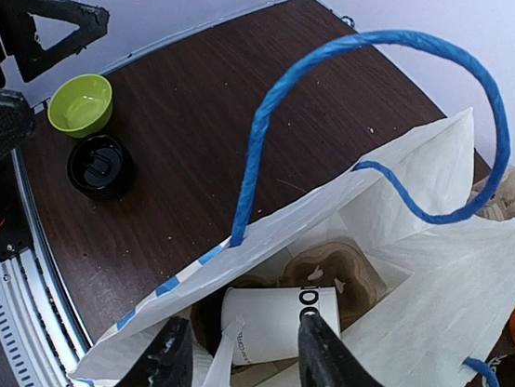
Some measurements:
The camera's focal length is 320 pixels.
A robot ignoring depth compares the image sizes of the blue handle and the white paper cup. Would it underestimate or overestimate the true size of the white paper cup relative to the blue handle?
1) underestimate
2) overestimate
1)
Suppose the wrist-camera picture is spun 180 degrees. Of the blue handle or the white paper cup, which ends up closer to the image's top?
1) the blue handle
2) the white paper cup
2)
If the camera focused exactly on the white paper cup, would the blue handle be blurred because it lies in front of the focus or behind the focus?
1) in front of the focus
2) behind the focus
1)
